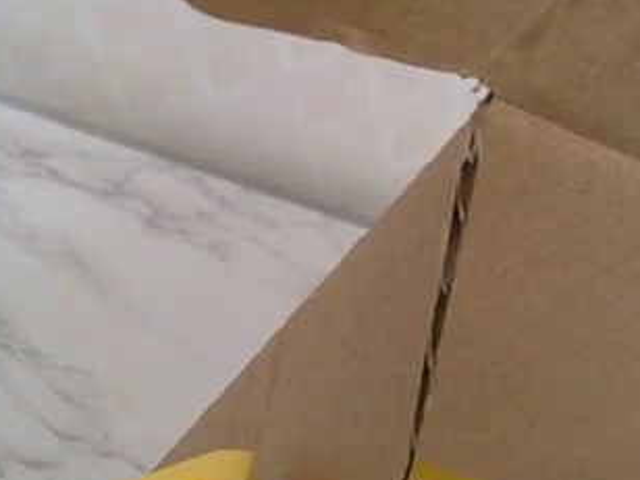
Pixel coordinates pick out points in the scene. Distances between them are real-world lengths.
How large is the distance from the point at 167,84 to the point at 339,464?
0.390m

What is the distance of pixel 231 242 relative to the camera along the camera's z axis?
1.390ft

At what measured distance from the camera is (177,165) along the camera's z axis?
1.461 feet

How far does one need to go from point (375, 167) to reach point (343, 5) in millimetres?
446

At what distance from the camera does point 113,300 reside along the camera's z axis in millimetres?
351

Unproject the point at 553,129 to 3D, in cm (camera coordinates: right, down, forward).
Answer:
(2.8, -1.3, 9.8)

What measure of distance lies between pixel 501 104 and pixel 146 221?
12.81 inches

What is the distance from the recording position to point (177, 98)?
455mm

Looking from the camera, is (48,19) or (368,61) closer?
(48,19)

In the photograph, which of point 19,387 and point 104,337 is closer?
point 19,387

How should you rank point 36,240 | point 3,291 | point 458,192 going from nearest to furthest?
point 458,192 → point 3,291 → point 36,240

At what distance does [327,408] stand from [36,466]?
0.219m

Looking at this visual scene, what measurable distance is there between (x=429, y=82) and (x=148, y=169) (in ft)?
0.558

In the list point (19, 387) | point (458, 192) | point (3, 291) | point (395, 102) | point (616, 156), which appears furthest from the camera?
point (395, 102)

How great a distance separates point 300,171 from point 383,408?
43.2 cm

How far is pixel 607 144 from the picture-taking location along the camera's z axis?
0.339 feet

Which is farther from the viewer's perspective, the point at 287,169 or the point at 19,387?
the point at 287,169

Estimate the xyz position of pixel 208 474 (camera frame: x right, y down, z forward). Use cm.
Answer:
(-1.1, 2.4, 8.3)

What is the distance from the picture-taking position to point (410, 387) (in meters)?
0.077

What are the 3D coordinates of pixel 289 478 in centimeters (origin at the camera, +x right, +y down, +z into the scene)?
(-0.3, 2.7, 9.3)

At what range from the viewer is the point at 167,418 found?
0.322 meters

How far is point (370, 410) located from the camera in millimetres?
82

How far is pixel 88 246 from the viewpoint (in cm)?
36.6
